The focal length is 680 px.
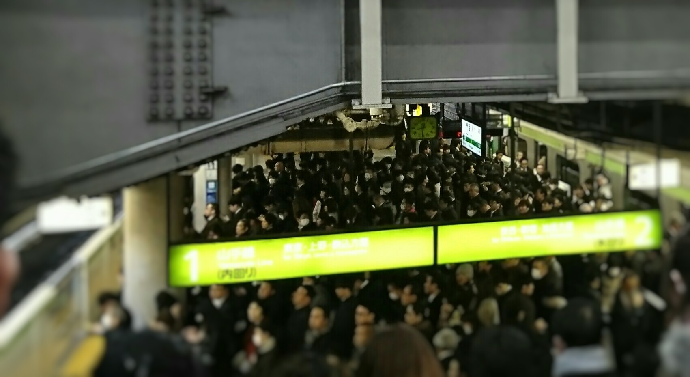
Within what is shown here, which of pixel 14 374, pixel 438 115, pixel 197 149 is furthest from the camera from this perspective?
pixel 438 115

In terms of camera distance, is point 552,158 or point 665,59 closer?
point 665,59

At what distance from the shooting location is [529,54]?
5020mm

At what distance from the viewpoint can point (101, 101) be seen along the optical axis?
4.29m

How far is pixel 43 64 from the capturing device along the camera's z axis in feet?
13.1

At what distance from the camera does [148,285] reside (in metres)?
4.32

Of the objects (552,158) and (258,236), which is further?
(552,158)

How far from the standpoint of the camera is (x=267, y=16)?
15.3 feet

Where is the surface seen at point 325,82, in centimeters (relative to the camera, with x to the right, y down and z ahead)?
(-14, -77, 493)

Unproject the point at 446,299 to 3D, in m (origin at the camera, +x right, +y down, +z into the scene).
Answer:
(0.83, 0.90, 5.59)

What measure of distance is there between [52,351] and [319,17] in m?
2.76

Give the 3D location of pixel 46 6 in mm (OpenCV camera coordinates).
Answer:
(-1754, -1068, 4023)

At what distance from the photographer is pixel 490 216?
6.82 metres

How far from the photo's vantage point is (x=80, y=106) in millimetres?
4195

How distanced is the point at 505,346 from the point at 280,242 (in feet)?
5.88

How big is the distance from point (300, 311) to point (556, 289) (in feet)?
6.24

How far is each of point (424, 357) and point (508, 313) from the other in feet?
2.93

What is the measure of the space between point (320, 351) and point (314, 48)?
2094 mm

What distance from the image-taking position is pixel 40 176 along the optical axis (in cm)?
396

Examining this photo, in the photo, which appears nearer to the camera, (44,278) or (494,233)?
(44,278)

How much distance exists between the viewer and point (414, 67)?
5027mm

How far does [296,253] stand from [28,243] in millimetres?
1951

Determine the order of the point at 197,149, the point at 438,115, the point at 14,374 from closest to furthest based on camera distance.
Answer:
the point at 14,374
the point at 197,149
the point at 438,115
